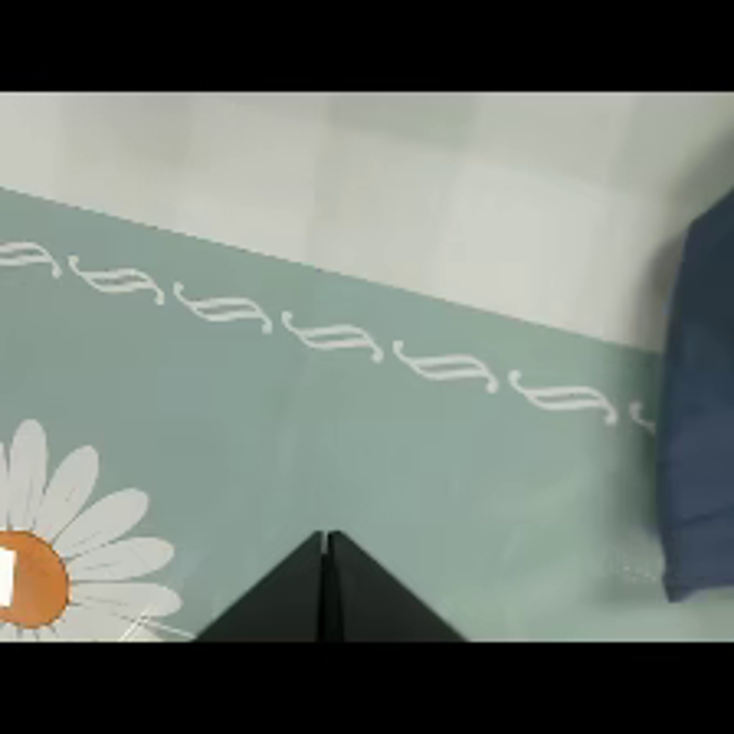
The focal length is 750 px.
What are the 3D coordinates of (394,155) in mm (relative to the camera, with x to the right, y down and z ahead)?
(22, -75, 222)

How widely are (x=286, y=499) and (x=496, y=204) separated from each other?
11.9 centimetres

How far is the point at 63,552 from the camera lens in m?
0.287

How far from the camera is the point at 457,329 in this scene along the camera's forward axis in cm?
23.3

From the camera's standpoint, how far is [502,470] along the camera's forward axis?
0.239 m

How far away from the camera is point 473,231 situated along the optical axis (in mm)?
224

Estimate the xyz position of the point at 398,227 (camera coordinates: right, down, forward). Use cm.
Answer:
(2.4, -5.5, 22.8)

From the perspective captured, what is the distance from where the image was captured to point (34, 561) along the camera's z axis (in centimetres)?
29.0

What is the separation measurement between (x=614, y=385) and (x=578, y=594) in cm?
7.1

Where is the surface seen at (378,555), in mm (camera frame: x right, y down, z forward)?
(21, 51, 259)

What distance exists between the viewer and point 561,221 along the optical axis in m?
0.218

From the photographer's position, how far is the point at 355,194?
22.7 centimetres

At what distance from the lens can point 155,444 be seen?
26.7cm

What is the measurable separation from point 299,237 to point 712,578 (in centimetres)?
16.8

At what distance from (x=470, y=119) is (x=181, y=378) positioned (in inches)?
4.88

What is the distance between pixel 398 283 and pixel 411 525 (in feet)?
0.263

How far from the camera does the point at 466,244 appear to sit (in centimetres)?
22.5

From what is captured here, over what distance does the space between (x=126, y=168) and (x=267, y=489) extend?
116 mm
